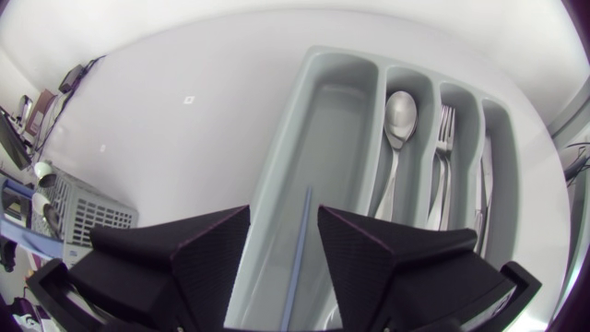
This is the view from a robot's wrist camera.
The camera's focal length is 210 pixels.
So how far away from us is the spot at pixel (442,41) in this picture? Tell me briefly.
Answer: Estimated at 28.6 cm.
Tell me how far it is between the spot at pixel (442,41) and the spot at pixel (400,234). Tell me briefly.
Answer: About 43.5 cm, straight-line.
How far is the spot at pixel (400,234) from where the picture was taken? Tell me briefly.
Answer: 6.3 cm, roughly.
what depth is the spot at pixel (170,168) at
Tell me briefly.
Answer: 25.6 cm from the camera.
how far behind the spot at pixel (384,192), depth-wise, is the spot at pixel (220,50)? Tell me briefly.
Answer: It's 15.9 cm farther away.
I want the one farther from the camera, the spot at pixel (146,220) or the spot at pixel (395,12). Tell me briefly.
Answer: The spot at pixel (395,12), it's more distant.
